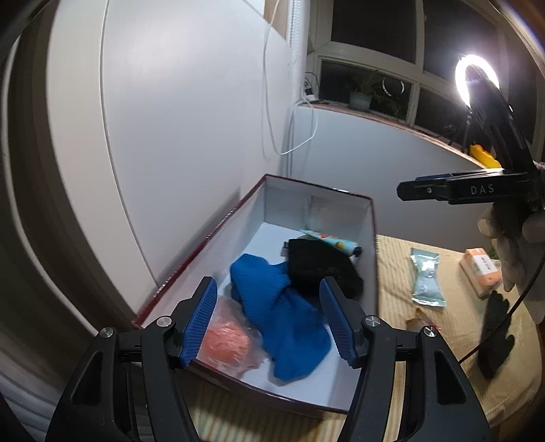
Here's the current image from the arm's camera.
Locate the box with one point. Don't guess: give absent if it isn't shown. <203, 245>
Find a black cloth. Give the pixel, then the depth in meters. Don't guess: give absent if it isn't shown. <318, 270>, 0.23 metres
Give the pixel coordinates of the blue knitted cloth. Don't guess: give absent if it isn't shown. <278, 306>
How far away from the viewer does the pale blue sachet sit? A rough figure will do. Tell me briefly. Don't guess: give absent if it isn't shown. Somewhere near 0.28 metres.
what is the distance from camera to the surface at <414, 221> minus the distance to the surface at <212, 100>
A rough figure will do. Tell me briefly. Around 0.47 metres deeper.
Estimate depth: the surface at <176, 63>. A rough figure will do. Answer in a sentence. Its depth is about 0.12 metres.
